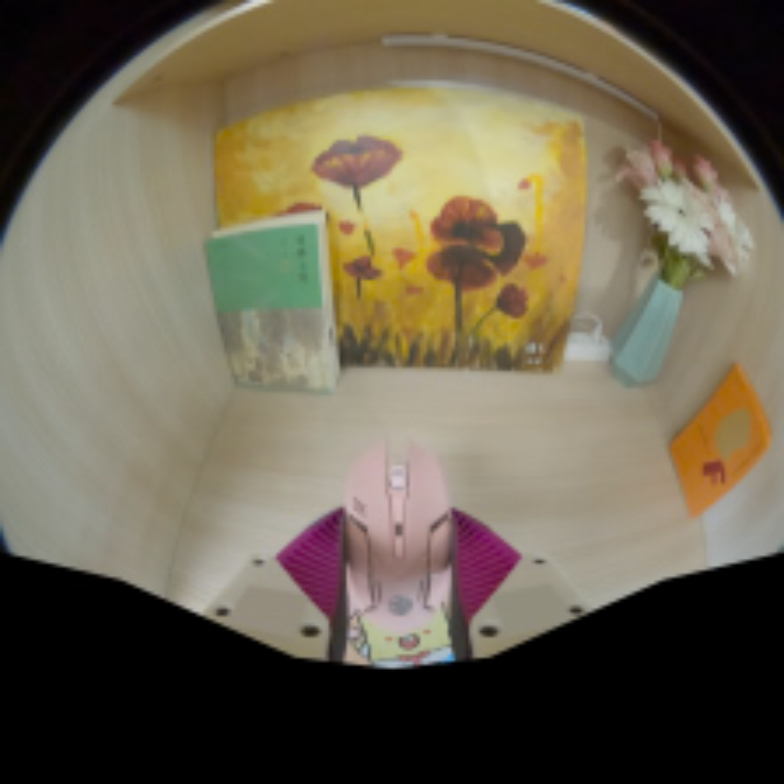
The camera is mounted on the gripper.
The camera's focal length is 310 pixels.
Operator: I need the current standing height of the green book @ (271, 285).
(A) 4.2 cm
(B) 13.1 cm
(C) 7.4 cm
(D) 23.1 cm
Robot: (D)
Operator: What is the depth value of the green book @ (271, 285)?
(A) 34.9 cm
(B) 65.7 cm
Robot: (A)
